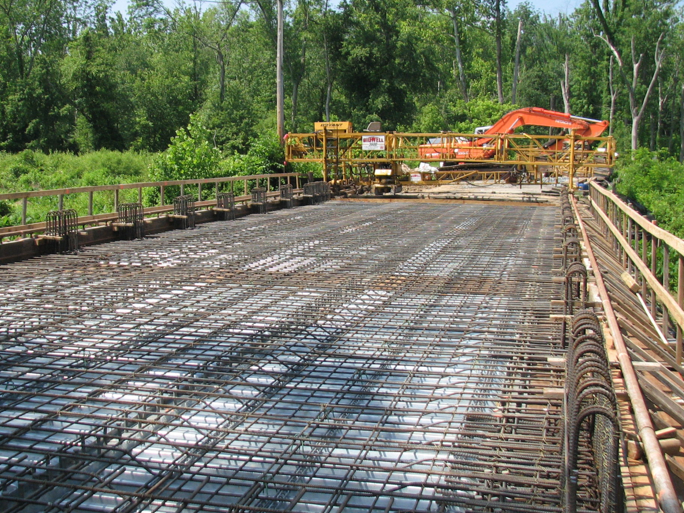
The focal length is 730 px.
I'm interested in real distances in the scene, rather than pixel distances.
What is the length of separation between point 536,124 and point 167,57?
109ft

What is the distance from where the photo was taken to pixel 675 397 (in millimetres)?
6960

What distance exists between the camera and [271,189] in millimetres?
24649

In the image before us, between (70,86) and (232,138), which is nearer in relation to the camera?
(232,138)

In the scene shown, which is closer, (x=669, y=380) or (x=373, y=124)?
(x=669, y=380)

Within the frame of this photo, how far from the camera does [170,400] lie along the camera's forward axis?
15.6 ft

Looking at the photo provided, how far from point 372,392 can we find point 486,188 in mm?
22749

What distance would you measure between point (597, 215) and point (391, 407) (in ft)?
51.4

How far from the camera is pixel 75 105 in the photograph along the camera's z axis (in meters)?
46.4

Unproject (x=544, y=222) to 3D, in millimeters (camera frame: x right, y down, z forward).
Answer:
(4533, -783, 16560)

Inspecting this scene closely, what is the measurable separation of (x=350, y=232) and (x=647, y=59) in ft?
163

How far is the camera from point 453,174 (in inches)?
1005

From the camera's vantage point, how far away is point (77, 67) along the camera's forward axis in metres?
44.5

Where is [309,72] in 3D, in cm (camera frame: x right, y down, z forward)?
(-228, -1266, 4959)

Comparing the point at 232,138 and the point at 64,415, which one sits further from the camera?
the point at 232,138

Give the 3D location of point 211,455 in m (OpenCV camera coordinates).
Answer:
(-0.72, 1.09, 3.98)

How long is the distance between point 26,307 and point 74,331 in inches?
50.5

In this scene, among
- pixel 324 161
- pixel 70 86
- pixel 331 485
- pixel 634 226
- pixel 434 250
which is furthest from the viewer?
pixel 70 86

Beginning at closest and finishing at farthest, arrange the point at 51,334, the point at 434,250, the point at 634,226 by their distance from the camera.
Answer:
1. the point at 51,334
2. the point at 434,250
3. the point at 634,226

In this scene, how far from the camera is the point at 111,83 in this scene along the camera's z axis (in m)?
45.8

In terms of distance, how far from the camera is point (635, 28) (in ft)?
169

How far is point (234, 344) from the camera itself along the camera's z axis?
6042 millimetres

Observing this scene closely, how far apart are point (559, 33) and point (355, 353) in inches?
2835
